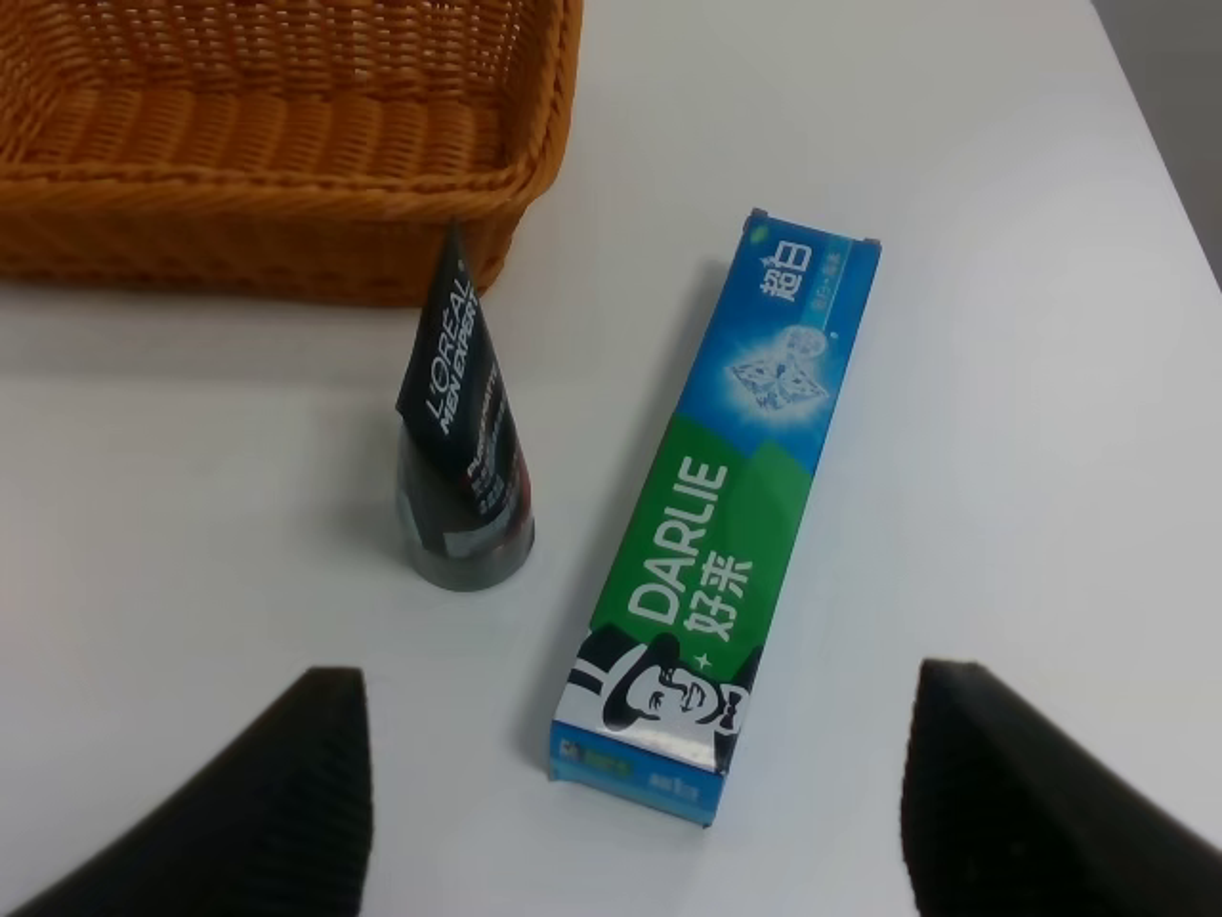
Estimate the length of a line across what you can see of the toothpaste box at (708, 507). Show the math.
True size ~ 5.4 cm
Endpoints: (645, 487), (795, 536)
Apparent size = sqrt((795 - 645)**2 + (536 - 487)**2) = 158 px
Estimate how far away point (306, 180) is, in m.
0.413
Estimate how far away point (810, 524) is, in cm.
43.7
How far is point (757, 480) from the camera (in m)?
0.398
